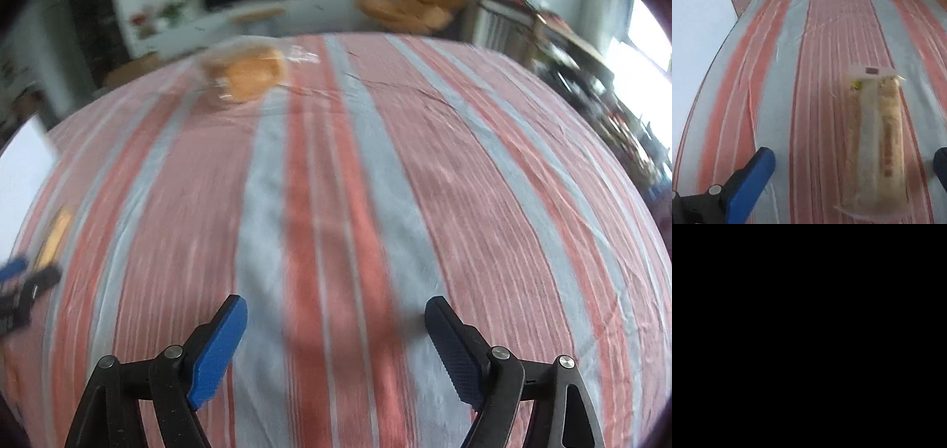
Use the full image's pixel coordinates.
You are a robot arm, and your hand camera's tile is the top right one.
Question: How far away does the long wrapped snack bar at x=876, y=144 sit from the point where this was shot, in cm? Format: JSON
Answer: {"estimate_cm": 10.1}

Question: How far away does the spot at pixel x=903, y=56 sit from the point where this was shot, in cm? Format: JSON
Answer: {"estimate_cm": 14.9}

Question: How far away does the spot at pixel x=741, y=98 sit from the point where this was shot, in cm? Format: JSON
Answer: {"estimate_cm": 15.9}

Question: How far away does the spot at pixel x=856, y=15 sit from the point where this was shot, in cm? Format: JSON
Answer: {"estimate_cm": 19.3}

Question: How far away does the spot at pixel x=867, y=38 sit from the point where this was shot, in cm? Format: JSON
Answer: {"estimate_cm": 16.8}

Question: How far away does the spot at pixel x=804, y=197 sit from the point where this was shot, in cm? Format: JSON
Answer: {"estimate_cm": 10.8}

